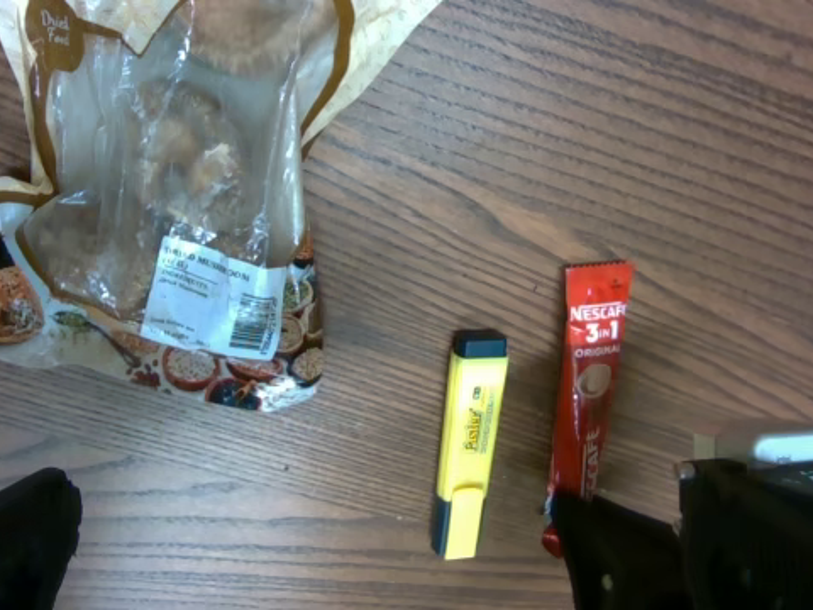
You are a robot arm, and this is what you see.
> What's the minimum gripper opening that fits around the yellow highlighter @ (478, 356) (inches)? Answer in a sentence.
The yellow highlighter @ (478, 356) has a width of 1.0 in.
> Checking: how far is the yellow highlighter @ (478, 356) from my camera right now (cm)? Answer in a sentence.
The distance from the camera to the yellow highlighter @ (478, 356) is 23.8 cm.
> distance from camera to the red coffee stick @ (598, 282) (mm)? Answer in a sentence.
In camera coordinates, the red coffee stick @ (598, 282) has a depth of 247 mm.
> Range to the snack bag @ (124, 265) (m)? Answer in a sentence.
The snack bag @ (124, 265) lies at roughly 0.186 m from the camera.
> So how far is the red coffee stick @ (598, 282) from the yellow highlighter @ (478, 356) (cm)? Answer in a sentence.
The straight-line distance between the red coffee stick @ (598, 282) and the yellow highlighter @ (478, 356) is 6.5 cm.
